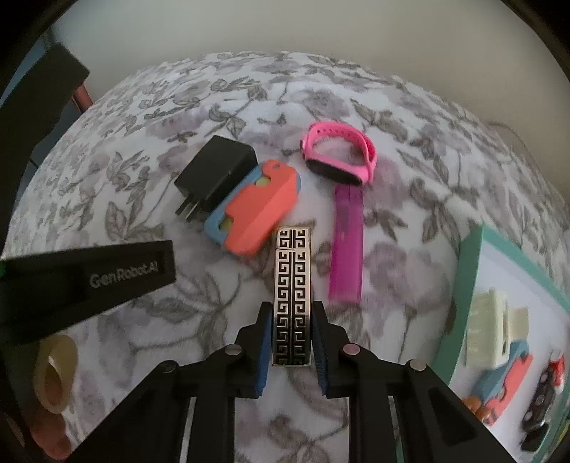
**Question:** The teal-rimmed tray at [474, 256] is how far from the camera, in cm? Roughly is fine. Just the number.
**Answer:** 11

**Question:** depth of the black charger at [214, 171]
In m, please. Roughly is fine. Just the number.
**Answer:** 0.14

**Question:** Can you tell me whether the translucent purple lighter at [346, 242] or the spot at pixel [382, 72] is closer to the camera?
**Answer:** translucent purple lighter at [346, 242]

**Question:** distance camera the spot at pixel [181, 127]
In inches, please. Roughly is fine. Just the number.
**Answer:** 8

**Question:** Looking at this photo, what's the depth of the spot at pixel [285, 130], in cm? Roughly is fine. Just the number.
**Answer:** 18

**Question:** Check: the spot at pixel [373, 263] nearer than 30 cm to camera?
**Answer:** Yes

